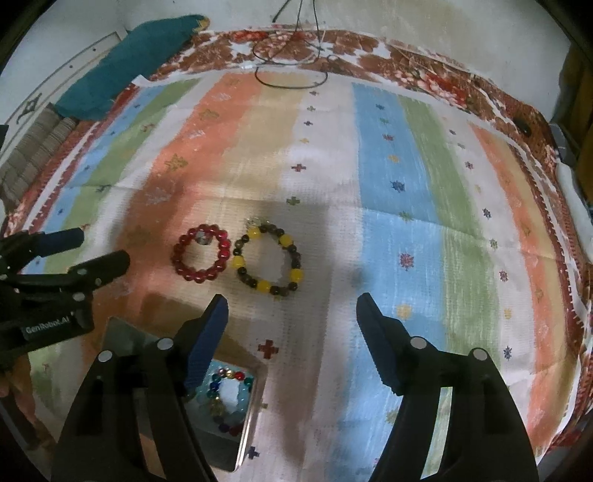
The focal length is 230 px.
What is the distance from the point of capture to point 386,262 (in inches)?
9.43

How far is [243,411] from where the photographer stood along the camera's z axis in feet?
0.542

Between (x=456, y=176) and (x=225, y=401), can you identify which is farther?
(x=456, y=176)

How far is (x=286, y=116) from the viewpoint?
14.01 inches

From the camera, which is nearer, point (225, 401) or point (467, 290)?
point (225, 401)

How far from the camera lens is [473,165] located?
0.339 metres

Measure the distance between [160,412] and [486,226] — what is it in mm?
423

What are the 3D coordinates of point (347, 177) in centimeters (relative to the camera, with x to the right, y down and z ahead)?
(6.9, -8.7, 29.3)

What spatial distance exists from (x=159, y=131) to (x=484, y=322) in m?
0.610

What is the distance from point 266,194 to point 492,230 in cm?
36.2

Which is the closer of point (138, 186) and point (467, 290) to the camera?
point (467, 290)

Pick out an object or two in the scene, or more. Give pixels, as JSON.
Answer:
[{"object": "red bead bracelet", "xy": [202, 258]}, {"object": "yellow-and-dark bead bracelet", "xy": [269, 261]}, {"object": "small metal box", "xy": [249, 419]}]

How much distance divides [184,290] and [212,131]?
0.877ft

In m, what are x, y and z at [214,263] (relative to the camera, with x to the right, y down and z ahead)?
(-0.088, 0.023, 0.236)

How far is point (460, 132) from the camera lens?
0.391 meters

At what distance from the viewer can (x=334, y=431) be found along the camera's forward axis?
157 mm

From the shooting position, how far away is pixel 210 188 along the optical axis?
281 millimetres

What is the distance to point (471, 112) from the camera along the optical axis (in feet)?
1.489
